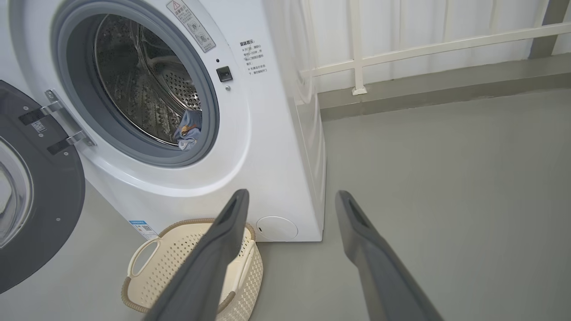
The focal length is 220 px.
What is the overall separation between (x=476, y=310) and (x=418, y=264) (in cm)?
11.0

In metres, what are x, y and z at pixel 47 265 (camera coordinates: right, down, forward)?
(-0.836, 0.375, 0.702)

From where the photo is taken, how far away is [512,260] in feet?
1.27

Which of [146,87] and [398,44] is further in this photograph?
[398,44]

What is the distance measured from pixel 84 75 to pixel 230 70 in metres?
0.33

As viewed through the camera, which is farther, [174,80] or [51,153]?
[174,80]

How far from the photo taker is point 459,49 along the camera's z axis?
3.006 feet

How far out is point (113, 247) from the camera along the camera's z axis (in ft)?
2.37

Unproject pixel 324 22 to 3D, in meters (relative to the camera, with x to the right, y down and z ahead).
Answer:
(0.170, -0.600, 0.937)

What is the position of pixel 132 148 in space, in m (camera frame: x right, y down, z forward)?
(-0.342, -0.024, 0.475)

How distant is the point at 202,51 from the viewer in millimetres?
325

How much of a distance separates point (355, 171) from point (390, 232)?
24.1 cm

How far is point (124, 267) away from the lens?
64.0 cm

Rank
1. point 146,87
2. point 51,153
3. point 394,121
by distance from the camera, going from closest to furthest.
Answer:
point 51,153
point 146,87
point 394,121

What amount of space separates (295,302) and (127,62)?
0.73 metres

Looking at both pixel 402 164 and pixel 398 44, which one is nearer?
pixel 402 164

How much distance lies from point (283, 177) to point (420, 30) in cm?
96.7

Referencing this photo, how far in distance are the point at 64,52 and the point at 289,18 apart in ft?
1.32

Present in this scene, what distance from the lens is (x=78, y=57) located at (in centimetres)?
38.7

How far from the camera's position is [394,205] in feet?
1.86

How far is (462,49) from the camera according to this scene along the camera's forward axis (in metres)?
0.96

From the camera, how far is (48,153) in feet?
1.36

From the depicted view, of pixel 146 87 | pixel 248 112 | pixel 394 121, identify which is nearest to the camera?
pixel 248 112
